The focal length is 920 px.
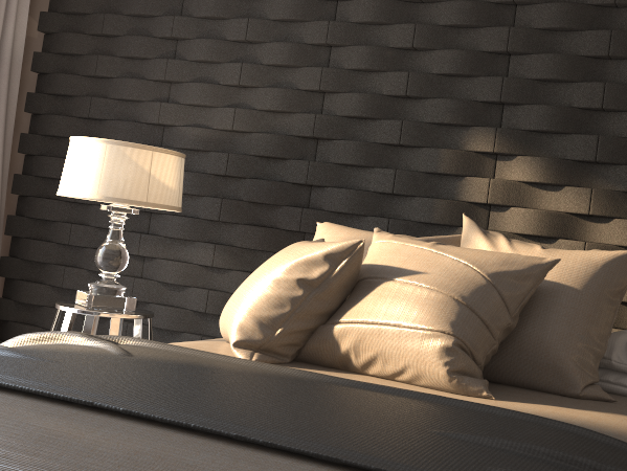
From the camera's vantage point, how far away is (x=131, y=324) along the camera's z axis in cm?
425

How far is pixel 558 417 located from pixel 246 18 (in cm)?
249

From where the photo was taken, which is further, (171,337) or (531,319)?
(171,337)

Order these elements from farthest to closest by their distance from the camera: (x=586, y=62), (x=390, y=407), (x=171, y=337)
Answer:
1. (x=171, y=337)
2. (x=586, y=62)
3. (x=390, y=407)

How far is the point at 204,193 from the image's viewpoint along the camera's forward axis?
13.6 ft

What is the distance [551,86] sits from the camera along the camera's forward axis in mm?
3422

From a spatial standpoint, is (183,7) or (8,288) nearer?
(183,7)

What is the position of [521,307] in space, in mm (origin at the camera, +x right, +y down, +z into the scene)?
(598, 208, 2608)

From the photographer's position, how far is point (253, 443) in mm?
1698

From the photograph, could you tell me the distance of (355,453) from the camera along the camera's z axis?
1.61 m

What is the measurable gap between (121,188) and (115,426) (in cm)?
185

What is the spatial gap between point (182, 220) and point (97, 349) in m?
1.78

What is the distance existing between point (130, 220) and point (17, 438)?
2.65 metres

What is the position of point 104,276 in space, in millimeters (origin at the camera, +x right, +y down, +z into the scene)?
(-793, 156, 3692)

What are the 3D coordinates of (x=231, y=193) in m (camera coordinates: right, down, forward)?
(-0.35, -0.19, 4.09)

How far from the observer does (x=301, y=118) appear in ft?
12.8

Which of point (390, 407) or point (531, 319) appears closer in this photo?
point (390, 407)

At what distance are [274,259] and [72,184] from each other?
112cm

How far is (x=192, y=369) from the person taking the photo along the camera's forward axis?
7.27ft

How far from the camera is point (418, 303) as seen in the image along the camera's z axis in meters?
2.50

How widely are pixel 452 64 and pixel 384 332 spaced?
1.48 m

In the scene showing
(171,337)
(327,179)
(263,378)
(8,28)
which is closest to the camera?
(263,378)

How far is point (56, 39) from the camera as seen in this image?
4610 millimetres
